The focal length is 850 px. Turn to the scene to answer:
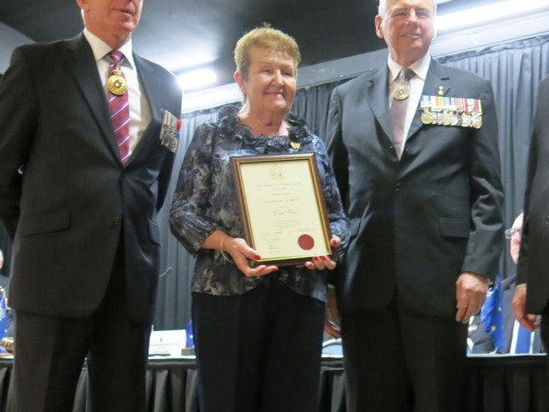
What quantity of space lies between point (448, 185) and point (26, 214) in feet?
3.58

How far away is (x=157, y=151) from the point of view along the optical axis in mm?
2296

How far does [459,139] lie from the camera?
2271mm

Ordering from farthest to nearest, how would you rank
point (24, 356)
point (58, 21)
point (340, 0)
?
point (58, 21), point (340, 0), point (24, 356)

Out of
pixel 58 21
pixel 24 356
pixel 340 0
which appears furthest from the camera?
pixel 58 21

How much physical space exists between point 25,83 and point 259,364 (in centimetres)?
93

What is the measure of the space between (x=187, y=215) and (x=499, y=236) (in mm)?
806

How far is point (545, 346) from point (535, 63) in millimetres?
4736

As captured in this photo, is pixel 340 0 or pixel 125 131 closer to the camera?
pixel 125 131

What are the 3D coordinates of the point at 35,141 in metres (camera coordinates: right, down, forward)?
(-0.61, -0.16, 2.22)

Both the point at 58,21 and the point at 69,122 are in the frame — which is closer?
the point at 69,122

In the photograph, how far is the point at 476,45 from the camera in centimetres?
678

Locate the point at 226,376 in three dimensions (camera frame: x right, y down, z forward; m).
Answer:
(-0.12, 0.43, 2.13)

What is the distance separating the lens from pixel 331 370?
2729mm

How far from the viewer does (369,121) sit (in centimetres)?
237

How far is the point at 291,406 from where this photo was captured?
2.16m

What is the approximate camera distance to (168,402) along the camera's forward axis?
9.97ft

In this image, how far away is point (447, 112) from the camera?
2.29 m

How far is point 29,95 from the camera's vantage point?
2.20 meters

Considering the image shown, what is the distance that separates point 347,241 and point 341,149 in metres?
0.34

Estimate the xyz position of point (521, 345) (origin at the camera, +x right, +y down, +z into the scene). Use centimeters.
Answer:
(120, 68, 403)

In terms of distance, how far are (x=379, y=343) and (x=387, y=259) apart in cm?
22

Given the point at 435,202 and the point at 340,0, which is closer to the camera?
the point at 435,202
